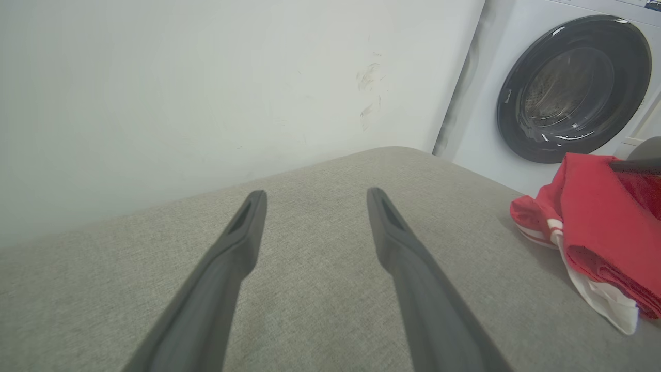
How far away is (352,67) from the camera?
0.627 metres

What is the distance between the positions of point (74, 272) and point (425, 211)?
13.95 inches

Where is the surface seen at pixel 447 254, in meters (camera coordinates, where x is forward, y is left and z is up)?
(0.256, -0.120, -0.079)

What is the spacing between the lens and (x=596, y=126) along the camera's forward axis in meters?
0.881

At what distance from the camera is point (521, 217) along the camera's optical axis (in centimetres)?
31.8

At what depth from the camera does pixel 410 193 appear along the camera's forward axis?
14.14 inches

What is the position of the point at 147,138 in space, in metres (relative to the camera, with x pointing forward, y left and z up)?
(0.402, 0.289, 0.062)

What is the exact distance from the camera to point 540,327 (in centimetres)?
19.9

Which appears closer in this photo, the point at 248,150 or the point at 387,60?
the point at 248,150

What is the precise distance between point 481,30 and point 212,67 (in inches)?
37.09

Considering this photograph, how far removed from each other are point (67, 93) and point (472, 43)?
1140mm

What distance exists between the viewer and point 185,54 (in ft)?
1.276

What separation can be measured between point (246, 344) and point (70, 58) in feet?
1.321

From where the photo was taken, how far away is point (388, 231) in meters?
0.081

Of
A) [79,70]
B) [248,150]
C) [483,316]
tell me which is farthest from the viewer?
[248,150]

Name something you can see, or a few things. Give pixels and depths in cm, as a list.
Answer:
- dark round door [573, 88]: 89.0 cm
- pale wall [206, 77]: 42.3 cm
- white washing machine [480, 144]: 102.6 cm

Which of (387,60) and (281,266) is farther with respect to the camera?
(387,60)

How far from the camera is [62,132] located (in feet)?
1.079
